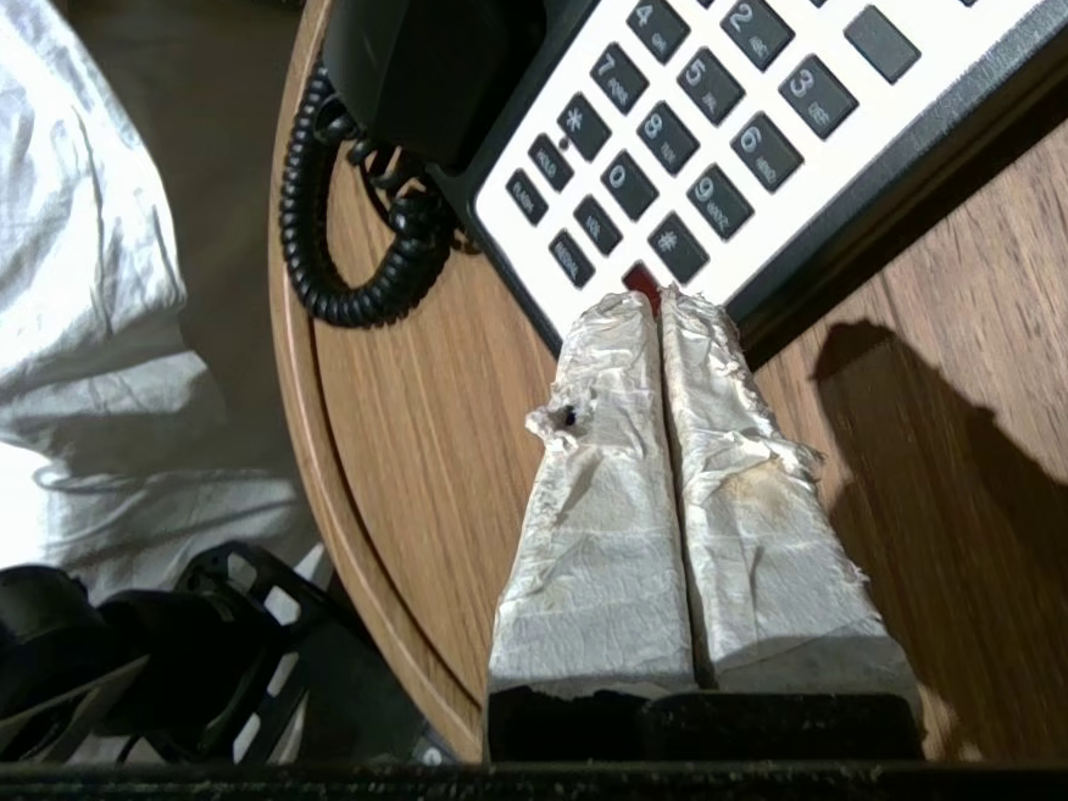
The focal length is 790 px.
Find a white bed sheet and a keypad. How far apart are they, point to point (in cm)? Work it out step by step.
White bed sheet: pixel (43, 85), depth ≈ 39.0 cm
Keypad: pixel (672, 144), depth ≈ 17.8 cm
Difference across the image ≈ 30.4 cm
Depth difference = 39.0 − 17.8 = 21.2 cm
Straight-line distance = √(difference across the image² + depth difference²) = √(30.4² + 21.2²) = 37.1 cm
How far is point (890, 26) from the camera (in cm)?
14.6
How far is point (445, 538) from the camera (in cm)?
28.4
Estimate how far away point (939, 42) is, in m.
0.143
